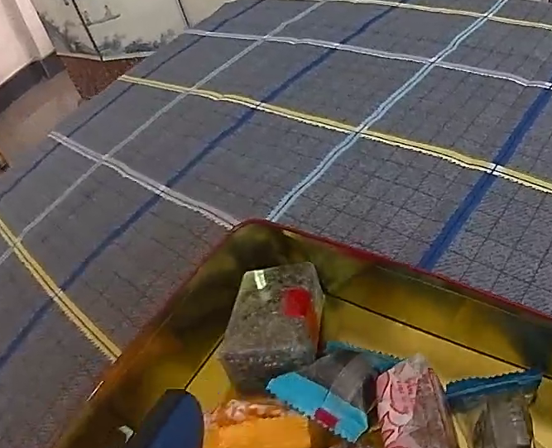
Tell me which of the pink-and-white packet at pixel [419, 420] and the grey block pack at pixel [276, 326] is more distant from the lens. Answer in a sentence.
Comparing how far the pink-and-white packet at pixel [419, 420] and the grey block pack at pixel [276, 326] are from the camera, the farther is the grey block pack.
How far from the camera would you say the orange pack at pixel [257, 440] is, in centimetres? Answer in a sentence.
The orange pack at pixel [257, 440] is at a depth of 18.0 cm.
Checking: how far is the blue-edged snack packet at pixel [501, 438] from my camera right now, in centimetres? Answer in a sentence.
The distance from the camera to the blue-edged snack packet at pixel [501, 438] is 15.8 cm.
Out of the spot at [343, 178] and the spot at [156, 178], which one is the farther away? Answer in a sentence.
Seen from the camera, of the spot at [343, 178] and the spot at [156, 178] the further one is the spot at [156, 178].
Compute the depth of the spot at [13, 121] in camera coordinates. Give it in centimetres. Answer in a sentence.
The depth of the spot at [13, 121] is 254.7 cm.
